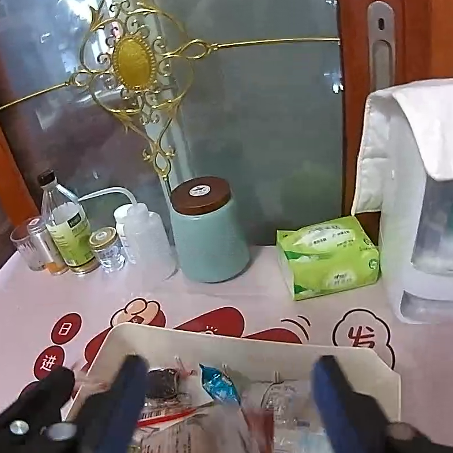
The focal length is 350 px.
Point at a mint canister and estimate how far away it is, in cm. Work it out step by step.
Location: (210, 244)
Edges: (196, 178), (219, 281)
Apparent span = sqrt((219 - 196)**2 + (281 - 178)**2) = 106 px
Real span ~ 15.5 cm
Depth = focal length * real span / apparent span = 350 * 15.5 / 106 = 51.2 cm
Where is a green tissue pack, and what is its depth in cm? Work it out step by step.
Location: (332, 256)
Edges: (322, 222), (336, 292)
Apparent span = sqrt((336 - 322)**2 + (292 - 222)**2) = 71 px
Real span ~ 9.7 cm
Depth = focal length * real span / apparent span = 350 * 9.7 / 71 = 47.8 cm
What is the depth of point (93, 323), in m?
0.510
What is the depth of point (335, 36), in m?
0.369
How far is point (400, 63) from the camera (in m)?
0.361
